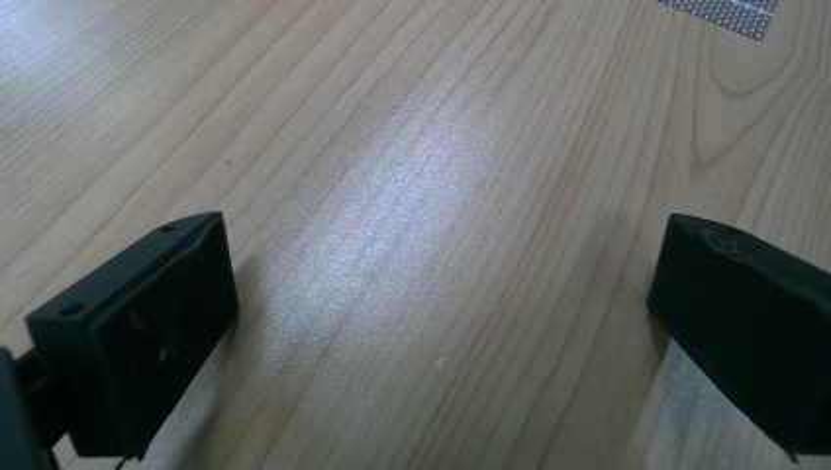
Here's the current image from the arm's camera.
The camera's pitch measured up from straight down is 22 degrees.
